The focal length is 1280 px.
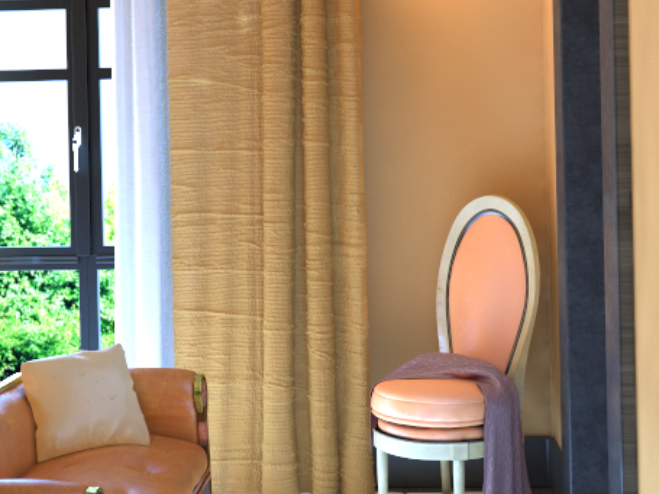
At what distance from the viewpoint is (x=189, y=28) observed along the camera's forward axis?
16.1 feet

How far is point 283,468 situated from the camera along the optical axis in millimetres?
4939

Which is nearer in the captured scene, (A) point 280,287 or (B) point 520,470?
(B) point 520,470

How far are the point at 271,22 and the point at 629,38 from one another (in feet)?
6.48

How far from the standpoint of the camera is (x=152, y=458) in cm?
399

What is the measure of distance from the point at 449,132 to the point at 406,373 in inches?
38.9

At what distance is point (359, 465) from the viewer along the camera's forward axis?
4.92 m

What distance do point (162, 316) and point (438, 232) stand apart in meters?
1.13

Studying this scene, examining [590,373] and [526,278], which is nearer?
[590,373]

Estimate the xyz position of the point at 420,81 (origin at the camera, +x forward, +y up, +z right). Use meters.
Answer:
(5.02, 0.65, 0.36)

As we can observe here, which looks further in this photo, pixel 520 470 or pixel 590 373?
pixel 520 470

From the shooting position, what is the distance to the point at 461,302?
487cm

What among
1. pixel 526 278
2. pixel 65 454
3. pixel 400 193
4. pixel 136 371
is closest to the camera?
pixel 65 454

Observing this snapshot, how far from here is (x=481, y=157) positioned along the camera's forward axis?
16.5 feet

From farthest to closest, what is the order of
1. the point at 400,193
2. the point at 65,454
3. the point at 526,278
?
the point at 400,193, the point at 526,278, the point at 65,454

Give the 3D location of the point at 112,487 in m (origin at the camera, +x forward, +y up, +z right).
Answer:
(3.65, -0.67, -0.61)

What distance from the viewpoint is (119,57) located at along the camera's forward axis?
16.4 ft

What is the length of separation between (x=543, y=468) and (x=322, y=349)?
3.28 feet

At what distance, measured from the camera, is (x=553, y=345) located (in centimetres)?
499

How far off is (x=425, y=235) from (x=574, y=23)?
47.4 inches

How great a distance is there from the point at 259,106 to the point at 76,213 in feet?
3.28

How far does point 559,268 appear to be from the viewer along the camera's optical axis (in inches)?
173

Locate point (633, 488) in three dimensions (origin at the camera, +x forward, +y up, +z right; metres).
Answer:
(3.20, -0.59, 0.74)
